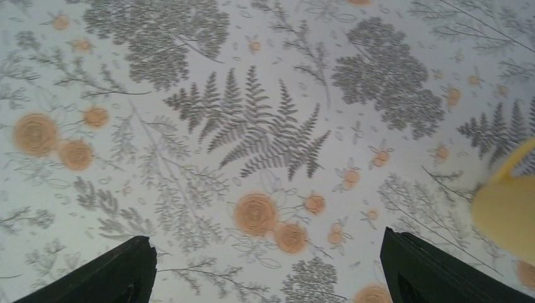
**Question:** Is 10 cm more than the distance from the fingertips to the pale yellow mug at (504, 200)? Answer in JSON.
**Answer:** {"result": false}

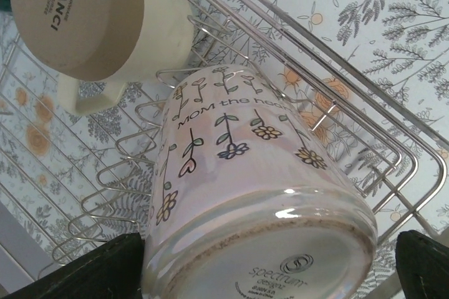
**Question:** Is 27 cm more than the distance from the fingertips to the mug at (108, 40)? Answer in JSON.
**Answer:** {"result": true}

